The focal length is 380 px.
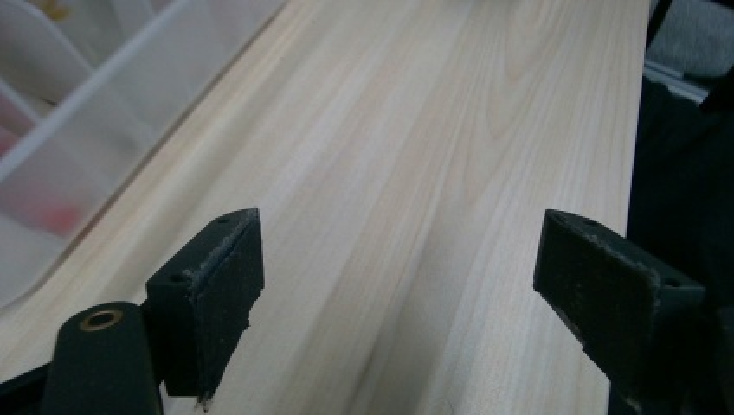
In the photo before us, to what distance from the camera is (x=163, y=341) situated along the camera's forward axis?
0.207 ft

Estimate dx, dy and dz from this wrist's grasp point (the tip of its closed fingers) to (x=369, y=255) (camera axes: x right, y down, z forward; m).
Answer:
(-0.009, 0.011, 0.037)

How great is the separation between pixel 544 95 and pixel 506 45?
3.9 centimetres

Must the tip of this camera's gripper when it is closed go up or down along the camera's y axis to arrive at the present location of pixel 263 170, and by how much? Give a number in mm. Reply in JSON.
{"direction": "up", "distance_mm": 24}

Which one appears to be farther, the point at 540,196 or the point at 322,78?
the point at 322,78

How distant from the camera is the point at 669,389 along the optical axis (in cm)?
6.4

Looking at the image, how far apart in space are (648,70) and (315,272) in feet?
4.623

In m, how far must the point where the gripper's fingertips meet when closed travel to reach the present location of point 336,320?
0.047

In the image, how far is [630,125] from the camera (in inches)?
7.67

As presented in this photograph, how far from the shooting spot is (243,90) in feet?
0.598

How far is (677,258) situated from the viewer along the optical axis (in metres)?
0.204

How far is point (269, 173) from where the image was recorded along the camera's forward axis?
16.3 centimetres

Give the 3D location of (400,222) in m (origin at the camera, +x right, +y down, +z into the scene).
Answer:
(0.014, 0.006, 0.159)

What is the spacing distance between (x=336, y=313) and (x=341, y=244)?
2.7cm

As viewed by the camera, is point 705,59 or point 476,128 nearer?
point 476,128

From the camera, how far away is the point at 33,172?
0.105 m

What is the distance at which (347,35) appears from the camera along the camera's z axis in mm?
206

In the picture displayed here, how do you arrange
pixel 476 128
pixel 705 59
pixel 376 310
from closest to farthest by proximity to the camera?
1. pixel 376 310
2. pixel 476 128
3. pixel 705 59

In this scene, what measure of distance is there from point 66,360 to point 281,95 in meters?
0.152

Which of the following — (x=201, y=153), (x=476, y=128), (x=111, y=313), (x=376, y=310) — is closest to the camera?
(x=111, y=313)

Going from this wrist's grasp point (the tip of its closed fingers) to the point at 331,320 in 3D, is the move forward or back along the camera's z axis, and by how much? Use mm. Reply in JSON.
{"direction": "forward", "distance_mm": 25}

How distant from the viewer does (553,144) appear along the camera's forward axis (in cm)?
18.5

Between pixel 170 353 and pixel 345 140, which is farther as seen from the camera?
pixel 345 140

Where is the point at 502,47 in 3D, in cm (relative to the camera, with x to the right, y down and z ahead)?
(7.7, -9.2, 21.3)

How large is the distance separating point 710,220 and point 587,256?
0.204 m

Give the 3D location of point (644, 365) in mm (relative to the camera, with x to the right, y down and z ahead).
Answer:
(48, 27, 64)

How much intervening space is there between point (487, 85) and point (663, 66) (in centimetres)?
134.7
